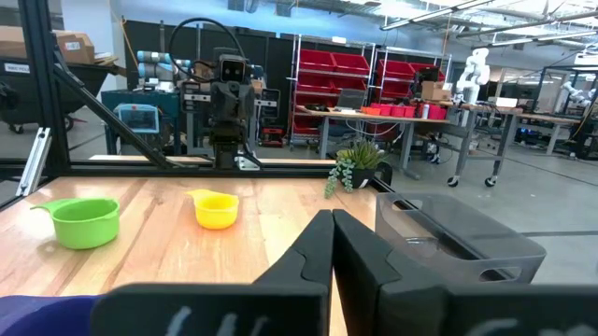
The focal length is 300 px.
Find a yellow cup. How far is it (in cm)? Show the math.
Position in the image: (217, 204)
Edge pixels: (195, 209), (237, 209)
Apparent span = 237 − 195 = 42 px
Physical span ≈ 6.6 cm
Depth = focal length × physical span / apparent span = 300 × 6.6 / 42 = 47.1 cm
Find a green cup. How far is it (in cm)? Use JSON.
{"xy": [94, 229], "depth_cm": 39.4}
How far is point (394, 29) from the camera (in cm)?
495.1
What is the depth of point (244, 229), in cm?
49.6
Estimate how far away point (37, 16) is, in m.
0.551
